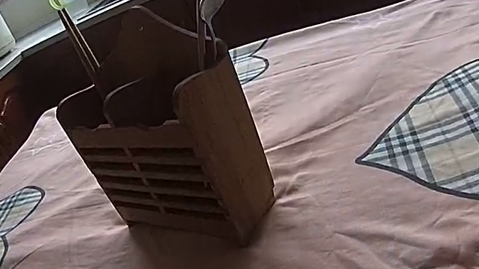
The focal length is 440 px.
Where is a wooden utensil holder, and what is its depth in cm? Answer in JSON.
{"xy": [171, 142], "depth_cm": 30.6}
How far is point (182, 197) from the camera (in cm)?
34.6
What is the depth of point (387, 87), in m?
0.434
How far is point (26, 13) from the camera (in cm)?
213.9
